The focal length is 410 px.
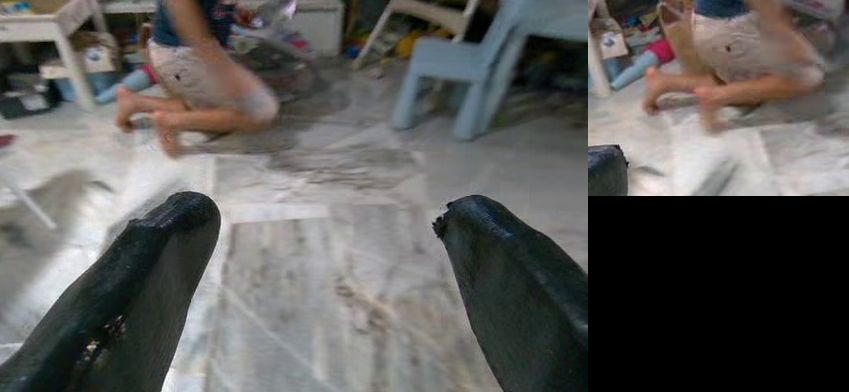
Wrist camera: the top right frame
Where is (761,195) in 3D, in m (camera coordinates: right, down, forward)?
(0.123, 0.282, 1.163)

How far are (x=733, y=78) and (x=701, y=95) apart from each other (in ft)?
0.41

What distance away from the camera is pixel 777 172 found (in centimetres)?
123.9

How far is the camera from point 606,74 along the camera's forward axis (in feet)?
5.87

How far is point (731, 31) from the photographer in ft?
4.06

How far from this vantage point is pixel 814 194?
3.738 feet

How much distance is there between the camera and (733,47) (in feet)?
4.14

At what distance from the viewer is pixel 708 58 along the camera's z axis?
4.392 ft

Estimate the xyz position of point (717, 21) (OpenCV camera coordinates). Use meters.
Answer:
(-0.001, -0.222, 1.250)

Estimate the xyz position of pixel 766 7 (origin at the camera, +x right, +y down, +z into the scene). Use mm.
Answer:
(128, -234, 1105)

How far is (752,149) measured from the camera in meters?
1.35

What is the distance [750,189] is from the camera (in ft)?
3.90

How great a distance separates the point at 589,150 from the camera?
0.09 metres
